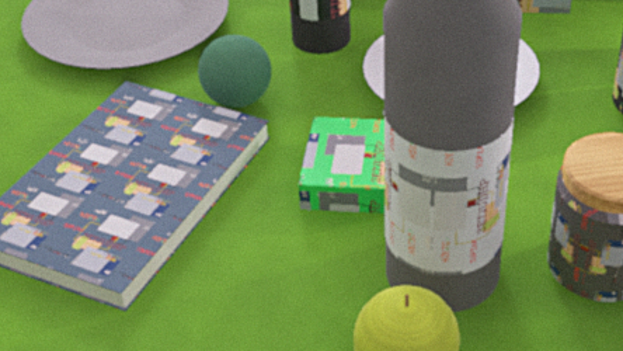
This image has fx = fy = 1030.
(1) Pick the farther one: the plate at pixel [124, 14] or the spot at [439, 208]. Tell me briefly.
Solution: The plate at pixel [124, 14] is deeper.
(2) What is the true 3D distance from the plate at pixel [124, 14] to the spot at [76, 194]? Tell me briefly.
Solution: Looks like 29.7 centimeters.
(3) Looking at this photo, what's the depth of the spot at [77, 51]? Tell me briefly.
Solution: The spot at [77, 51] sits about 102.6 centimeters away.
